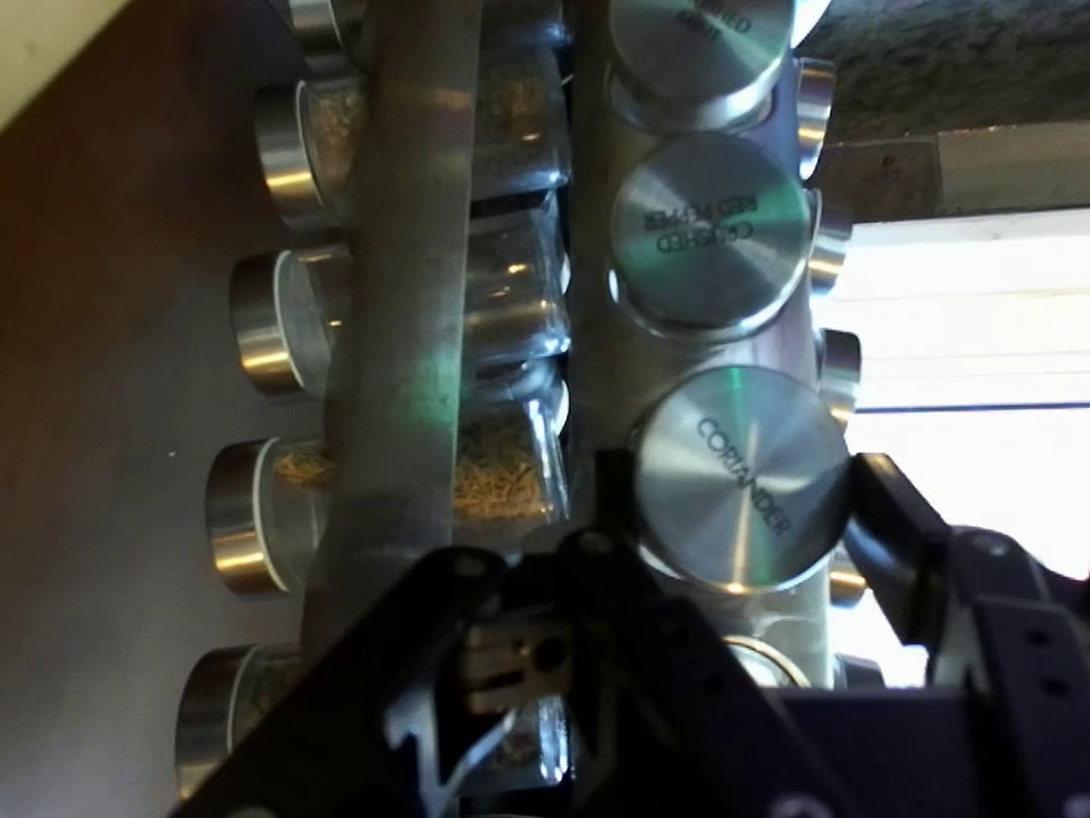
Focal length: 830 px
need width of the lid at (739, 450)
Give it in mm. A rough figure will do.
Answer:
39
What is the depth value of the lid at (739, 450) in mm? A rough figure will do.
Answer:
155
